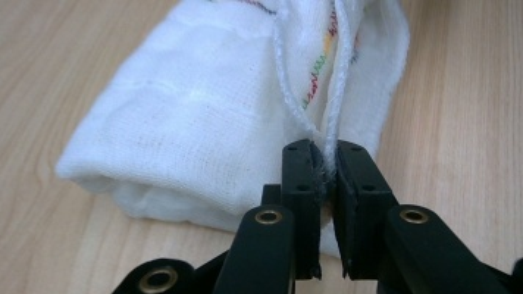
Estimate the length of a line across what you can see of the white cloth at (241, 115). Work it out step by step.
Real span ≈ 13.5 cm
Endpoints: (87, 115), (387, 115)
Span in pixels = 387 - 87 = 300 px
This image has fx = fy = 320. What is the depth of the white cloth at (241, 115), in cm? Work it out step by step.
Depth = focal length × real span / span in pixels = 320 × 13.5 / 300 = 14.4 cm
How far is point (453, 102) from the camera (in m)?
0.161
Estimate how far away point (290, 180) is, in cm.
8.5
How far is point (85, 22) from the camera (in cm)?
21.6
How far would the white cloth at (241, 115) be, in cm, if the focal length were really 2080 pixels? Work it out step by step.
Depth = focal length × real span / span in pixels = 2080 × 13.5 / 300 = 93.6 cm
